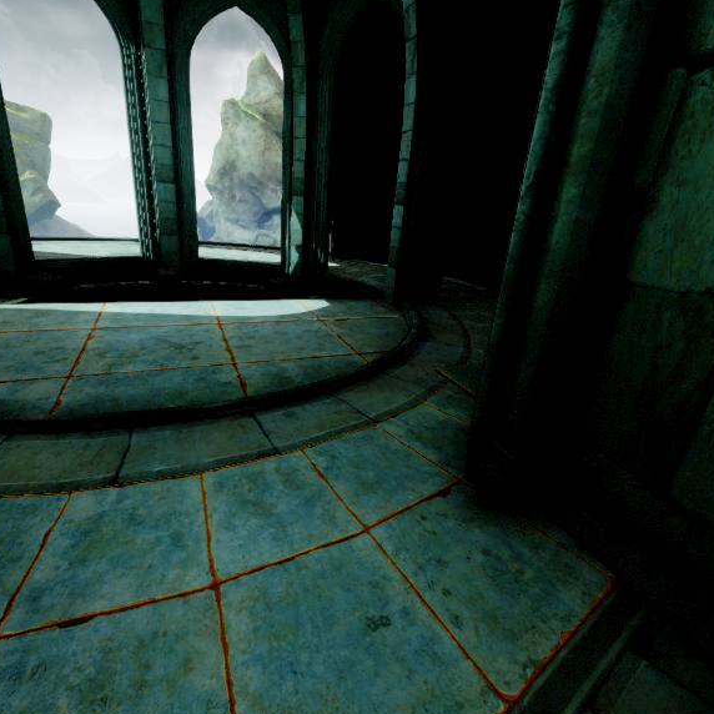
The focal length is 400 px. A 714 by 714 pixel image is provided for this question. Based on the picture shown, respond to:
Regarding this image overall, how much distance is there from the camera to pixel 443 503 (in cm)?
273

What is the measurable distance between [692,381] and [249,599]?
248 cm

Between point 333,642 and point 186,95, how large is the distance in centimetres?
1108

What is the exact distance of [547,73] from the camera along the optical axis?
2.24 metres

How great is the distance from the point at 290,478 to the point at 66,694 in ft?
4.88

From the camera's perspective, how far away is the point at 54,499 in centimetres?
251

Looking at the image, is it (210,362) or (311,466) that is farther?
(210,362)

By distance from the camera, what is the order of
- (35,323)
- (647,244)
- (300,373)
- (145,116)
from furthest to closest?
1. (145,116)
2. (35,323)
3. (300,373)
4. (647,244)

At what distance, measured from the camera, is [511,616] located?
201 cm

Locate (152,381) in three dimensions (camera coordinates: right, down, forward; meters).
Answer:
(-2.12, 0.25, 4.21)

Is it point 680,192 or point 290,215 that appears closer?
point 680,192

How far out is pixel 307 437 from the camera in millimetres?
3351

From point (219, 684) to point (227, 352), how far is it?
387 cm

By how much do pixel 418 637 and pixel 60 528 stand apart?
6.68 feet

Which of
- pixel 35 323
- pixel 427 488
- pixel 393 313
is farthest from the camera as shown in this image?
pixel 393 313

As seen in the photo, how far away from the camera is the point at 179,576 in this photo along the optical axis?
6.85ft

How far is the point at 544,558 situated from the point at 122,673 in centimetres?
218

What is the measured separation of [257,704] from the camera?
1.60 metres

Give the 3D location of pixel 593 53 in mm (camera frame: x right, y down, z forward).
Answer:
(1227, -1575, 2015)

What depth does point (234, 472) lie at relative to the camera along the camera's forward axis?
2868mm

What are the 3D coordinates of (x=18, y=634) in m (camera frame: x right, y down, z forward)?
(-1.46, 1.20, 1.78)

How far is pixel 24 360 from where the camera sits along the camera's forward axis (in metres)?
4.43

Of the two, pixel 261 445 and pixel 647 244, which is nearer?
pixel 647 244
